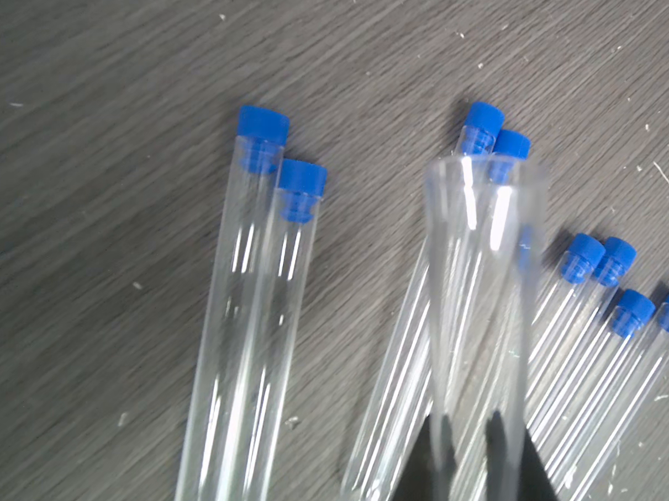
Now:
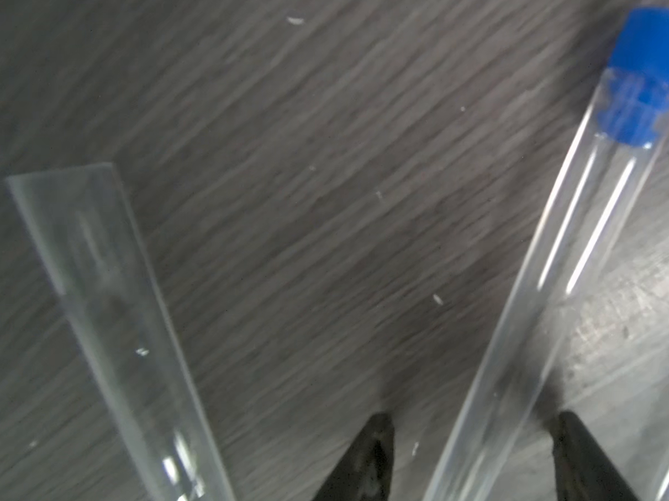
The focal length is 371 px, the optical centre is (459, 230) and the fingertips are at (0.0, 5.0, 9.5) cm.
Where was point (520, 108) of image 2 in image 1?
[190, 155]
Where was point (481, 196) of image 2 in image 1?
[168, 210]
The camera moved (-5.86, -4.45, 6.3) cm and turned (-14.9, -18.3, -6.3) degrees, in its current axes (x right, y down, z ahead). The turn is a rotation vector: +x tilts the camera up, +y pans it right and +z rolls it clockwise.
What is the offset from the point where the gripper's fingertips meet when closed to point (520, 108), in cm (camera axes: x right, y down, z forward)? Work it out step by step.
In image 1: (190, 155)
Lens distortion: small
With the camera's turn undone = (190, 155) rotated by (14.9, 18.3, 6.3) degrees = (339, 45)
Shift in x = 339 - 520 = -181 px
Pixels from centre = 339 - 459 = -120 px
Depth = (focal length * move right - pixels from centre * move ahead) / shift = (371 * (-5.86) - (-120) * 6.3) / (-181) = (-2174.06 - (-756)) / (-181) = -1418.06 / (-181) = 7.8 cm
Right of the camera ≈ 1.3 cm
Down from the camera ≈ -2.4 cm
From the fingertips = (right, down, depth) - fingertips = (1.3, -2.4, 7.8) - (0.0, 5.0, 9.5) = (1.3, -7.4, -1.7) cm
Would closing now pinch that exact spot? no
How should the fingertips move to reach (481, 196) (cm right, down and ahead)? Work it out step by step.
In image 1: (168, 210)
Lens distortion: small
With the camera's turn undone = (168, 210) rotated by (14.9, 18.3, 6.3) degrees = (324, 98)
Shift in x = 324 - 481 = -157 px
Pixels from centre = 324 - 459 = -135 px
Depth = (focal length * move right - pixels from centre * move ahead) / shift = (371 * (-5.86) - (-135) * 6.3) / (-157) = (-2174.06 - (-850.5)) / (-157) = -1323.56 / (-157) = 8.4 cm
Right of the camera = (x - centre x) * depth / focal length = (481 - 459) * 8.4 / 371 = 0.5 cm
Down from the camera = (y - centre y) * depth / focal length = (196 - 230) * 8.4 / 371 = -0.8 cm
From the fingertips = (right, down, depth) - fingertips = (0.5, -0.8, 8.4) - (0.0, 5.0, 9.5) = (0.5, -5.8, -1.1) cm
Would closing now pinch that exact spot? no
